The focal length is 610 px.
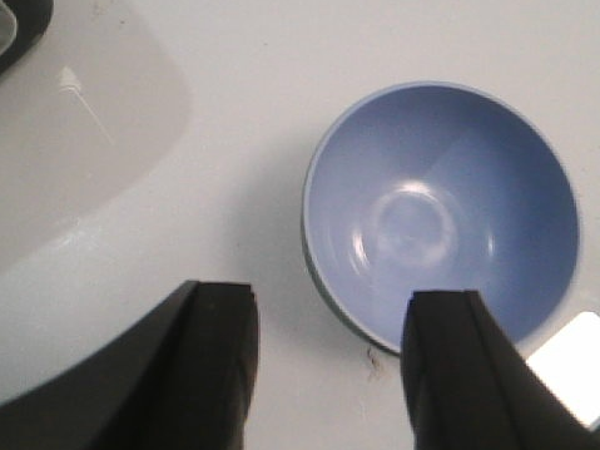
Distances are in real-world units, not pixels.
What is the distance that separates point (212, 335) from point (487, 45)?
0.332 metres

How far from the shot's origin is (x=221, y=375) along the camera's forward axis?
0.305 ft

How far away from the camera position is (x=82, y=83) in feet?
1.233

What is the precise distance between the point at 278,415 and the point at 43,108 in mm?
223

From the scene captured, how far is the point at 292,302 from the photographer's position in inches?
13.45

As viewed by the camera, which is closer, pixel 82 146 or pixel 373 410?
pixel 373 410

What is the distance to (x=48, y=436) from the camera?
0.239 feet

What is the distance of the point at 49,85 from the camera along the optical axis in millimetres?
376

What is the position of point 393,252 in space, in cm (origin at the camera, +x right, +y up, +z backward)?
(5.0, -1.5, -32.7)

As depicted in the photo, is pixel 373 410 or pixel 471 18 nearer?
pixel 373 410

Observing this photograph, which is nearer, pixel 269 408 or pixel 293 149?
pixel 269 408

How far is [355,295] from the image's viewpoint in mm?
295

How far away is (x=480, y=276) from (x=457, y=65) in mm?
138

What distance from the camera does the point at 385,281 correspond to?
31.8 cm

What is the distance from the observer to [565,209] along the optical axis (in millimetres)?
288

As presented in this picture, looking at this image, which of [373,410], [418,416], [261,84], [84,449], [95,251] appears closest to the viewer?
[84,449]

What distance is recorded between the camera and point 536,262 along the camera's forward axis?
0.296 m

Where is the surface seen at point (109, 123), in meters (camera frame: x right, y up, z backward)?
(-0.112, 0.060, -0.369)

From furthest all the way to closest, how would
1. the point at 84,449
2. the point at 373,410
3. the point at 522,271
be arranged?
the point at 373,410, the point at 522,271, the point at 84,449

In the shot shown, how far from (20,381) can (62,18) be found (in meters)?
0.214

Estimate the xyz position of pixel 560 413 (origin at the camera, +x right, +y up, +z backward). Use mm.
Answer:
(34, -24, -80)

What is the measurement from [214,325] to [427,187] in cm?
24.7

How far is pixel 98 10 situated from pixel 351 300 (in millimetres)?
247
